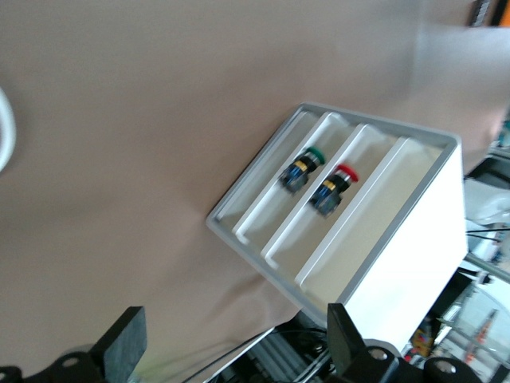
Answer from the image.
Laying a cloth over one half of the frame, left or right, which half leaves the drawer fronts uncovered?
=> left
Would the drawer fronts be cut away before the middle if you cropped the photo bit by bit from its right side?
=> yes
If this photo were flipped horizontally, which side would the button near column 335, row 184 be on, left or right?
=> left
